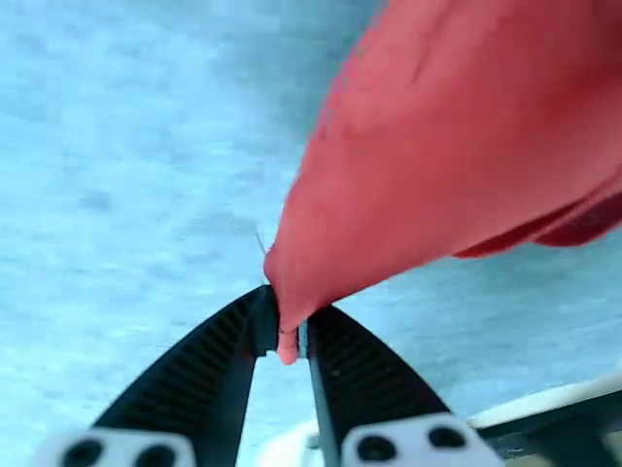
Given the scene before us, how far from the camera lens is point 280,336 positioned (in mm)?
130

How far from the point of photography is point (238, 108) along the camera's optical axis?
138 millimetres

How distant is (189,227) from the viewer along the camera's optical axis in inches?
6.45

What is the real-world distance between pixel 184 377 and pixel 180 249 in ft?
0.27

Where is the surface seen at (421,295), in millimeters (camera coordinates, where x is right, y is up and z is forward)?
(53, -29, 194)

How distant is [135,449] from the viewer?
0.07m

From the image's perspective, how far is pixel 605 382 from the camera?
25.2 cm

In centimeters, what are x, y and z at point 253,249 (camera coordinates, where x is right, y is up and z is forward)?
(-1.8, -0.8, 17.2)

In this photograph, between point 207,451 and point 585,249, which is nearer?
point 207,451

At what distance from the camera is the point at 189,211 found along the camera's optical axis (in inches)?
6.29

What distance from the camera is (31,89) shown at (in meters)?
0.13

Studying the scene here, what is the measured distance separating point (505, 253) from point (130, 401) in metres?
0.15

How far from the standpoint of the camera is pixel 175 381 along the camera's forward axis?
9.2 centimetres

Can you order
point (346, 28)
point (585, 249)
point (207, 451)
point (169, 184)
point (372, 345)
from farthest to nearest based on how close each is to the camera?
point (585, 249) → point (169, 184) → point (346, 28) → point (372, 345) → point (207, 451)

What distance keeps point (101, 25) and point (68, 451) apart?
106mm

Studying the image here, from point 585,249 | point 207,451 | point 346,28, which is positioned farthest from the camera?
point 585,249

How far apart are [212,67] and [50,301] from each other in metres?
0.12

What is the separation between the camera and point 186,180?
0.15 metres

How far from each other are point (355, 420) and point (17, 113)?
130 millimetres

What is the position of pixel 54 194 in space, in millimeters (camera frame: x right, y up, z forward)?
(-84, 12, 151)

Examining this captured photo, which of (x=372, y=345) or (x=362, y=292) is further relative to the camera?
(x=362, y=292)

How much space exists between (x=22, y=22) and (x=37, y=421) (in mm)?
201

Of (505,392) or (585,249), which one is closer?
(585,249)
